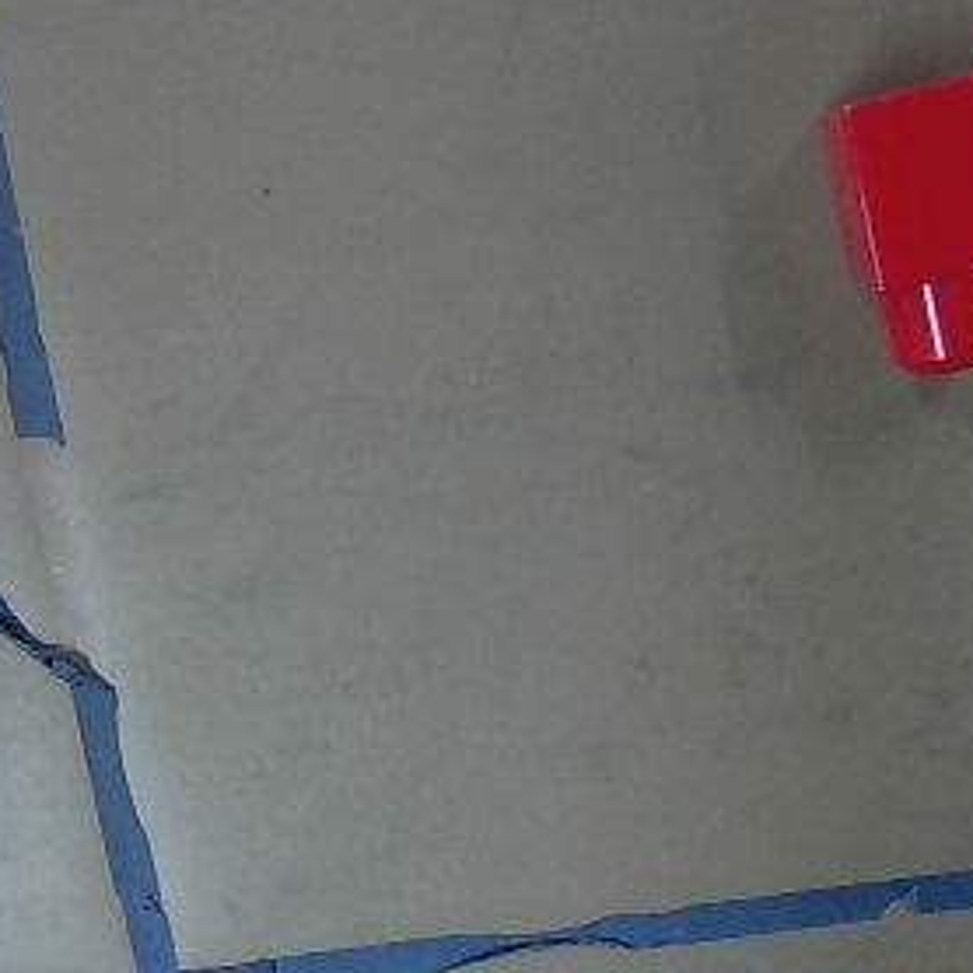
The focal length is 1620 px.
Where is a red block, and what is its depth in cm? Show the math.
Pixel: (922, 159)
Edges: (910, 90), (963, 368)
Apparent size = sqrt((963 - 910)**2 + (368 - 90)**2) = 283 px
Physical size ~ 5.6 cm
Depth = focal length * physical size / apparent size = 1620 * 5.6 / 283 = 32.1 cm
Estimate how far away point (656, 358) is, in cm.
35.3
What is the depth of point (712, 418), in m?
0.357
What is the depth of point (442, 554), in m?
0.363
